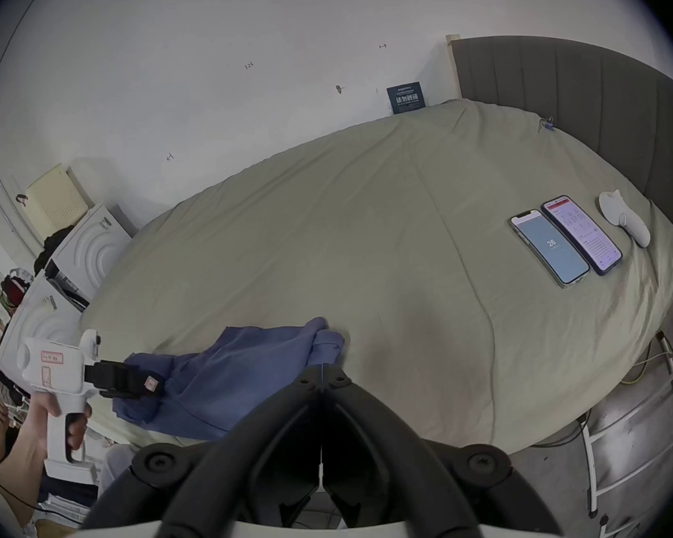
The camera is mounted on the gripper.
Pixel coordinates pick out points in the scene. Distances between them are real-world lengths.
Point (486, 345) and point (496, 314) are 0.043 m apart.
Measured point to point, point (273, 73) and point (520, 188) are 1.094 m apart.
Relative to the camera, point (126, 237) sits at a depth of 1.155 m.
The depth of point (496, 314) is 0.233 m.
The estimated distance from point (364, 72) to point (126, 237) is 1.748 m.
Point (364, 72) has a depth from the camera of 0.848 m.
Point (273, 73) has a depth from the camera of 0.814 m.
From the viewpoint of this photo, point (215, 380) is 0.259 m away.
